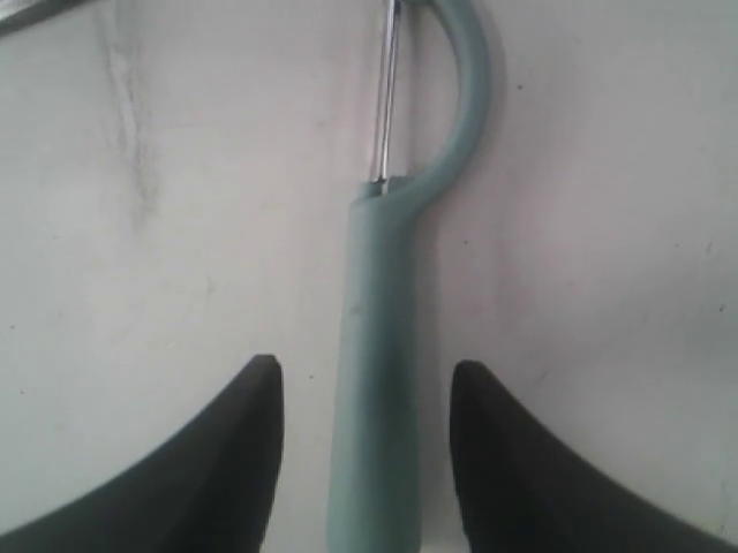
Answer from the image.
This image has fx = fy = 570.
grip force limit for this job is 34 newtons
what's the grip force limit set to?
34 newtons
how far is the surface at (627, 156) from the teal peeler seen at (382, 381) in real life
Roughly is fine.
~9 centimetres
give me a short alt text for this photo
teal-handled tool between dark gripper fingers
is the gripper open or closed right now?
it's open, with a gap between the two dark fingers.
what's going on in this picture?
two dark gripper fingers sit on either side of a teal-handled tool with a curved arm and a thin metal part, lying on a scuffed pale surface.
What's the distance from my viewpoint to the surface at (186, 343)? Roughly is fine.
~16 centimetres
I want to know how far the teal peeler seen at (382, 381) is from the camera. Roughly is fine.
~14 centimetres
